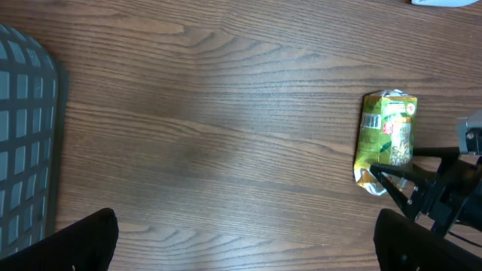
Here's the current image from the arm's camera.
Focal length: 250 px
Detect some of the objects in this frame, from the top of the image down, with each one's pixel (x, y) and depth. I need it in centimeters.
1. gray plastic basket: [34, 85], 24.2 cm
2. green juice carton: [386, 130], 31.9 cm

